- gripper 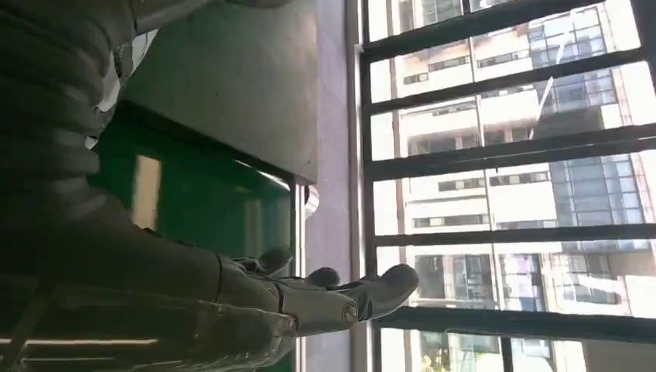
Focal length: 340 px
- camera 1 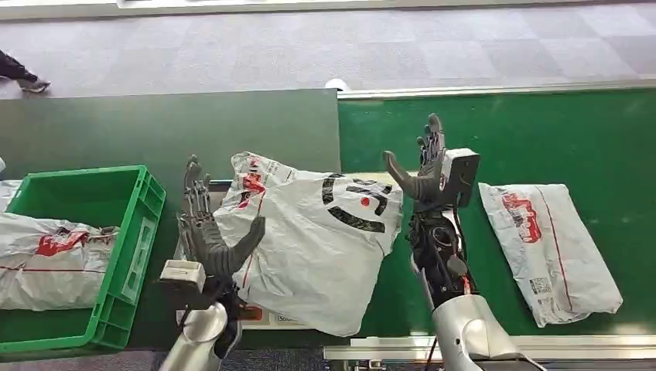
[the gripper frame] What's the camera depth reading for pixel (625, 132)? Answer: 2.05 m or so.
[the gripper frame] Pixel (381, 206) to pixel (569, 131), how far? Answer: Looks like 1.37 m.
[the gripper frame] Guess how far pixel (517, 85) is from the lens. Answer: It's roughly 2.39 m from the lens.
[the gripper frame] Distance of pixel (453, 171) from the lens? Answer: It's about 2.46 m away.
